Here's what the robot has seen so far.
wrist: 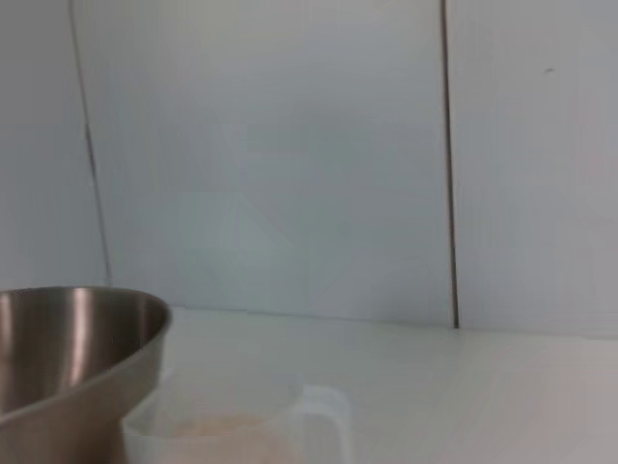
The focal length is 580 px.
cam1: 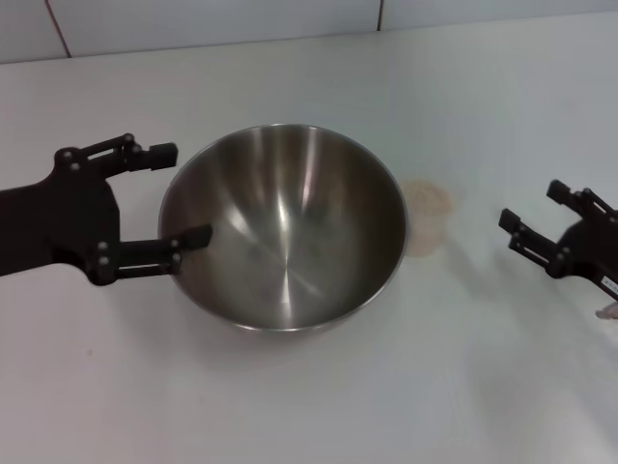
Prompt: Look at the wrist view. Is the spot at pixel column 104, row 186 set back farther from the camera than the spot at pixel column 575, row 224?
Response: yes

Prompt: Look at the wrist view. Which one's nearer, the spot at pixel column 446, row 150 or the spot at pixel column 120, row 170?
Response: spot at pixel column 446, row 150

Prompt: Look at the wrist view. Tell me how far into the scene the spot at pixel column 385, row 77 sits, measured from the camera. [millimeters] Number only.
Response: 498

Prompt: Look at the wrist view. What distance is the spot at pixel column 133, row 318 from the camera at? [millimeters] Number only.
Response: 334

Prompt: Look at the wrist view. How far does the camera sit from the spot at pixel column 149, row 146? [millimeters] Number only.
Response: 620

